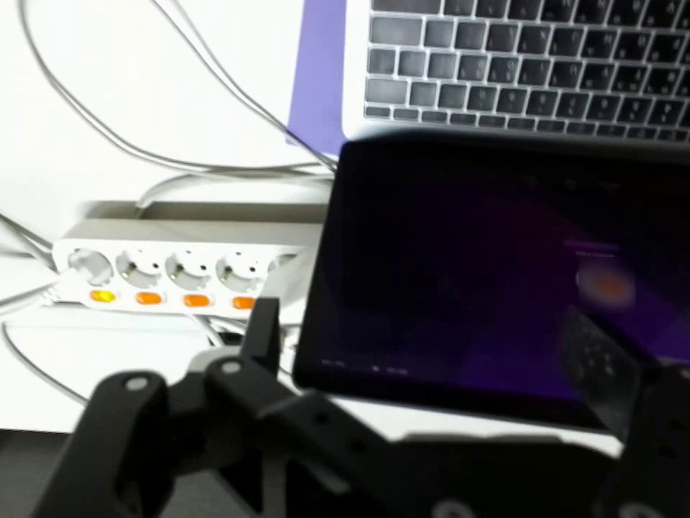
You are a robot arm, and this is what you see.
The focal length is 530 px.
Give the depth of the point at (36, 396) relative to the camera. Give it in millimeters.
roughly 611 mm
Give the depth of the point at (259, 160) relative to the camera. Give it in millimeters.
roughly 405 mm
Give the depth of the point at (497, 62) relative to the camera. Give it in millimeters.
roughly 340 mm
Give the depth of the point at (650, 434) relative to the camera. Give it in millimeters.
roughly 91 mm
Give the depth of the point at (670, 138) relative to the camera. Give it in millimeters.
roughly 358 mm
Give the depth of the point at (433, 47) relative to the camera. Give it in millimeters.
roughly 338 mm
